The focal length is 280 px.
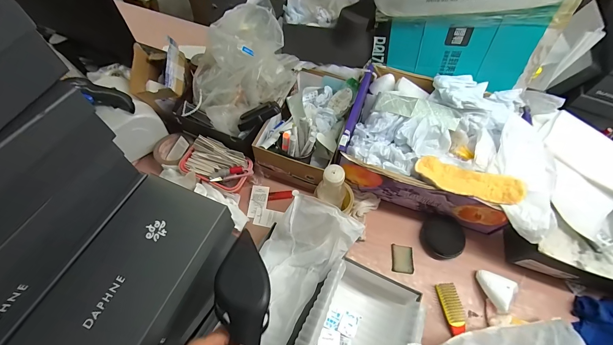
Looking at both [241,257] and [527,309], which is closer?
[241,257]

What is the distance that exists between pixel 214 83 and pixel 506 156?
65.9cm

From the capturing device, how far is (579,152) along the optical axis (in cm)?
65.8

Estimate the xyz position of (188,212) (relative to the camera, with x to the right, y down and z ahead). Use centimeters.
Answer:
(-19.7, 6.6, 46.0)

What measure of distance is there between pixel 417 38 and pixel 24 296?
84.1cm

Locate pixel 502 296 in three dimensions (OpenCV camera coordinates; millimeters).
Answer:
(391, 248, 552)

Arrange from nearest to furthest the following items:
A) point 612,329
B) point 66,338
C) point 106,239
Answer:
point 66,338
point 106,239
point 612,329

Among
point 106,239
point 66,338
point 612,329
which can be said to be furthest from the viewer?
point 612,329

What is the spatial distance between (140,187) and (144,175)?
0.93 inches

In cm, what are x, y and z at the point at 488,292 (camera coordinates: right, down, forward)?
(37.7, 24.8, 57.1)

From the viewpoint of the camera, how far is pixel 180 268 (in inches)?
16.37

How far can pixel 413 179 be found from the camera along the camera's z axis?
1.880 feet

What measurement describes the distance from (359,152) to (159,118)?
0.51 m

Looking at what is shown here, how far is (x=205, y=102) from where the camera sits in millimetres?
678

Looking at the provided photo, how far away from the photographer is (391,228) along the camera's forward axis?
655 millimetres

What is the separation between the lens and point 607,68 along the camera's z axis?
69.1 cm

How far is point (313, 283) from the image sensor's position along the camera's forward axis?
1.804ft

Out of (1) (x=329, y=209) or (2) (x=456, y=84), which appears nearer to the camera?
(1) (x=329, y=209)

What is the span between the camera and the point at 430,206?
637mm

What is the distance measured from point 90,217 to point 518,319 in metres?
0.82

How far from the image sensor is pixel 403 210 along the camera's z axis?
681mm

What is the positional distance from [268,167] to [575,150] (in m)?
0.74

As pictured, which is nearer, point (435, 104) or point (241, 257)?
point (241, 257)
